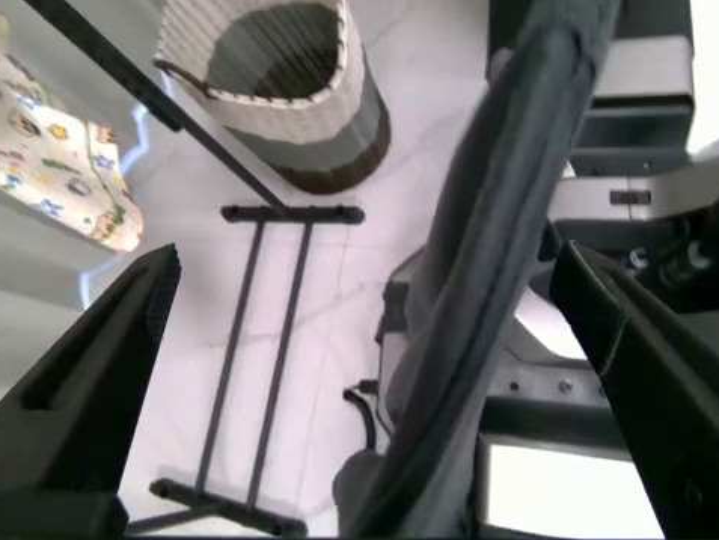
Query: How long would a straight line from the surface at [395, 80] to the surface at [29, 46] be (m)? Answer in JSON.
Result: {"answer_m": 0.96}
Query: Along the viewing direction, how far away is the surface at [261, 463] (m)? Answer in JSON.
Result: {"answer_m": 1.08}
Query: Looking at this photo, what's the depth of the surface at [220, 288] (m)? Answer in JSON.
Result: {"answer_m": 1.27}
